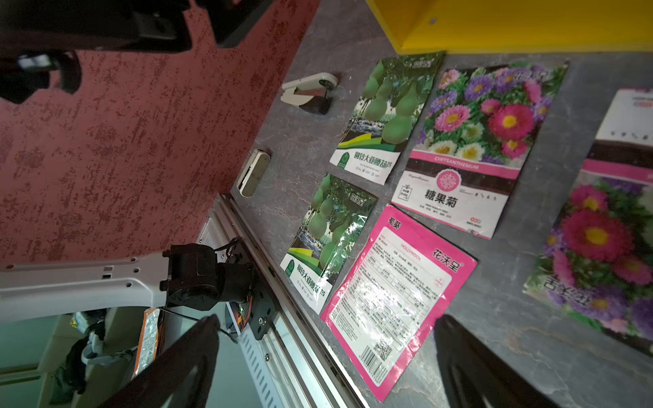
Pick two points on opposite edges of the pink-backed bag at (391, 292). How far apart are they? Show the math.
Physical size ≈ 17.4 cm
Endpoints: (348, 357), (433, 232)
Apparent size = sqrt((433 - 348)^2 + (357 - 232)^2) = 151 px
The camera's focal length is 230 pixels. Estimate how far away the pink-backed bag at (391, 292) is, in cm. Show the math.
Distance from the camera = focal length * physical size / apparent size = 230 * 17.4 / 151 = 26.5 cm
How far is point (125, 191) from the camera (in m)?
0.535
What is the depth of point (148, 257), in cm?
33.1
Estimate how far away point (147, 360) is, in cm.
60.1
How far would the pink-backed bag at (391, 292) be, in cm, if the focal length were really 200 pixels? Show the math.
Distance from the camera = focal length * physical size / apparent size = 200 * 17.4 / 151 = 23.0 cm
